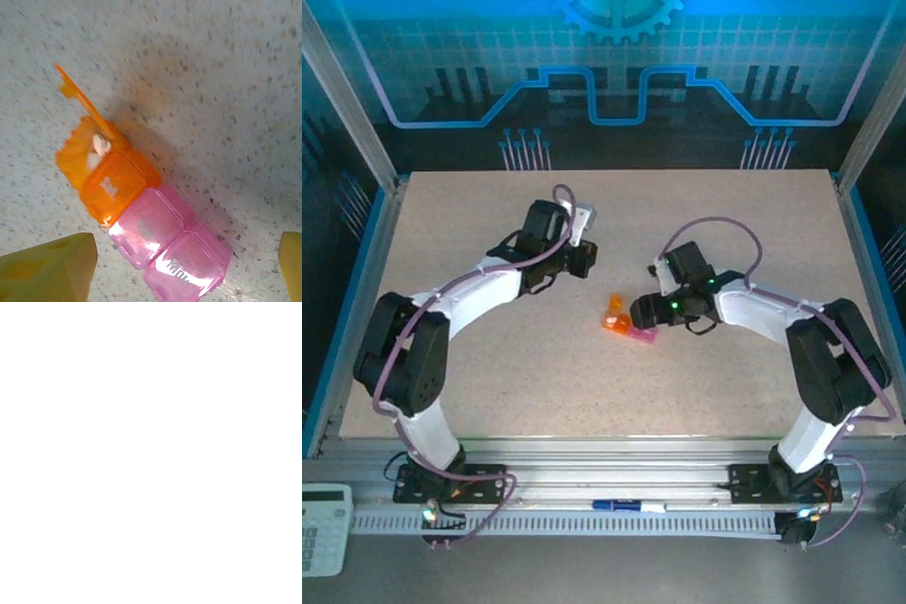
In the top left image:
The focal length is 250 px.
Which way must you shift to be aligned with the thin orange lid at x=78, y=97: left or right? That's left.
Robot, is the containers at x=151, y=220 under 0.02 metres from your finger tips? No
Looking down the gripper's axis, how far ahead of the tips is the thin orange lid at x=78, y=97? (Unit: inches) About 1.4 inches along the axis.
